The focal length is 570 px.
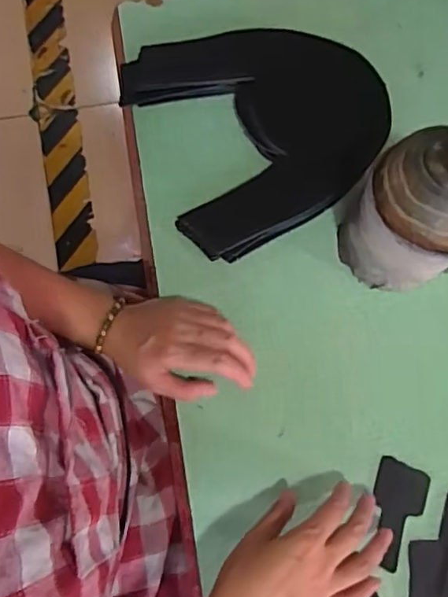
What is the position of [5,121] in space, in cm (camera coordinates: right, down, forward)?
(-52.6, -42.7, 135.8)

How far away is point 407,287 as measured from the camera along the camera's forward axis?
0.555m

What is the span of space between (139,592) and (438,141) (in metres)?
0.445

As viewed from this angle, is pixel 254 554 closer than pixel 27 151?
Yes

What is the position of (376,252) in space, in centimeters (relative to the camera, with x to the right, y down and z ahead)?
(13.0, -4.0, 49.0)

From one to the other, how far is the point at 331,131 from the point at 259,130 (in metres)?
0.074

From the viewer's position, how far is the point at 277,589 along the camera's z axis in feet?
1.330

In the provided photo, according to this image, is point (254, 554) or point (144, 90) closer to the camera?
point (254, 554)

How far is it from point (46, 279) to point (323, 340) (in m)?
0.264

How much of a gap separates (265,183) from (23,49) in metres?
1.123

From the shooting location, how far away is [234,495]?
50.8 cm

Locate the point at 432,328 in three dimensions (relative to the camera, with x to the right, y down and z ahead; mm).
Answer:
(202, 29, 559)

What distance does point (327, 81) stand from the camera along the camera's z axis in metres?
0.596

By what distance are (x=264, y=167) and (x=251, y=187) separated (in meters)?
0.028

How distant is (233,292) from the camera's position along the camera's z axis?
548 mm

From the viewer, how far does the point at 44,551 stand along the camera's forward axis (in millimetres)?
288

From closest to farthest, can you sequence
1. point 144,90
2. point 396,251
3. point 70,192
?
point 396,251
point 144,90
point 70,192

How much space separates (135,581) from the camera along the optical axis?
0.498 m

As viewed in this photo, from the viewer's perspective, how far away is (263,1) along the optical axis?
0.615 m

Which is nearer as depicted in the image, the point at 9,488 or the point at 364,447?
the point at 9,488

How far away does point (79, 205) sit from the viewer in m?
1.345

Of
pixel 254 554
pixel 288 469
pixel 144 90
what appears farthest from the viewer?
pixel 144 90

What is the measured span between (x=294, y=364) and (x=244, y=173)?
20.0cm
